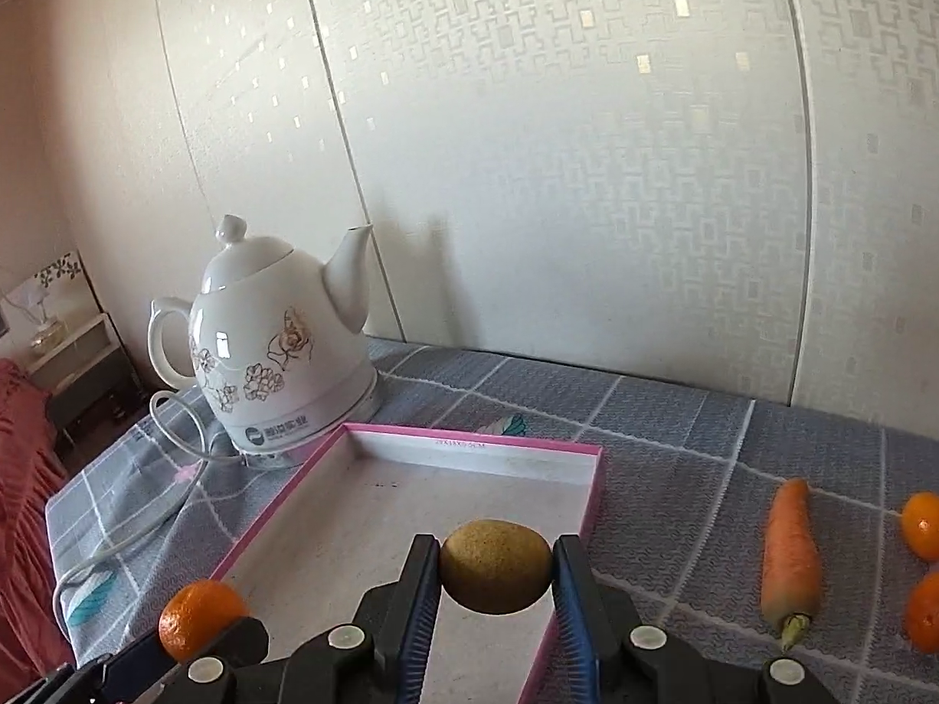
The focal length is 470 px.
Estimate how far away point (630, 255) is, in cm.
31.1
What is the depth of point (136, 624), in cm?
20.6
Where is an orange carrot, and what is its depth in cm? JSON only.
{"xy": [793, 563], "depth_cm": 17.1}
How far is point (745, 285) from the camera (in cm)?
27.5
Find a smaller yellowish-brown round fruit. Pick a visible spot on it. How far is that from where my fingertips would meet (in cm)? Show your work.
Where the fingertips would meet: pixel (500, 552), depth ≈ 12.9 cm
Smaller yellowish-brown round fruit: pixel (495, 566), depth ≈ 10.8 cm
Ahead = object depth - fingertip depth = 10.8 - 12.9 = -2.1 cm
Right of the fingertips ≈ -0.1 cm
Down from the fingertips ≈ -0.2 cm
Total distance = √(ahead² + right² + down²) = √((-2.1)² + (-0.1)² + (-0.2)²) = 2.1 cm
